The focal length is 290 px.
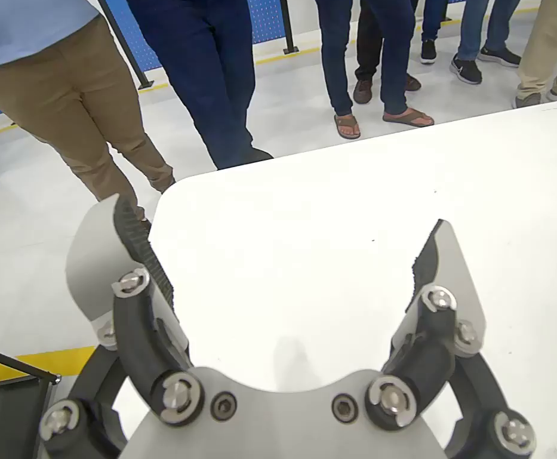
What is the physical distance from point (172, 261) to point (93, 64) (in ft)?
2.475

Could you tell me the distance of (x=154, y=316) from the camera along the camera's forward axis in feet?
0.272

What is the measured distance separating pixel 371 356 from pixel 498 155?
0.328m

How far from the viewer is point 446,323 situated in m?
0.076

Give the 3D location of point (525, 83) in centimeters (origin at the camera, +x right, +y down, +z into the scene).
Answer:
(128.0, -74.8, 134.0)

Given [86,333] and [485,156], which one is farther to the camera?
[86,333]

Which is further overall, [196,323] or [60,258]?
[60,258]

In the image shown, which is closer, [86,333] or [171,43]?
[171,43]

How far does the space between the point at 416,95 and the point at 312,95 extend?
2.235 feet

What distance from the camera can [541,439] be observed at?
0.197m

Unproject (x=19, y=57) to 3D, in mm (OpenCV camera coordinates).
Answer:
(-623, -409, 620)

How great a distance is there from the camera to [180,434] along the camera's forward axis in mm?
57

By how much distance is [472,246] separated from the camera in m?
0.301

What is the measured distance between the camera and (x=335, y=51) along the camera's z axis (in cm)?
130.0

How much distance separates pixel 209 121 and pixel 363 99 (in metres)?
1.167

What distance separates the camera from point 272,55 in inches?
98.99

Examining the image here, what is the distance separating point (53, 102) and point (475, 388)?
3.352 feet

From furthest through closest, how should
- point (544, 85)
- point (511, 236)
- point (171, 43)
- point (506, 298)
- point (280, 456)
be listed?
1. point (544, 85)
2. point (171, 43)
3. point (511, 236)
4. point (506, 298)
5. point (280, 456)

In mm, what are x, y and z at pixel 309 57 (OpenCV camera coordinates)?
(272, -1508, 2374)

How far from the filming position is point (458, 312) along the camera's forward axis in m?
0.085

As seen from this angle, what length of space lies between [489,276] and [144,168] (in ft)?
3.803

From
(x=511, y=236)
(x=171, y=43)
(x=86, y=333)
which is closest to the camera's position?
(x=511, y=236)

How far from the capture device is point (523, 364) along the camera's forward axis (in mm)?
228
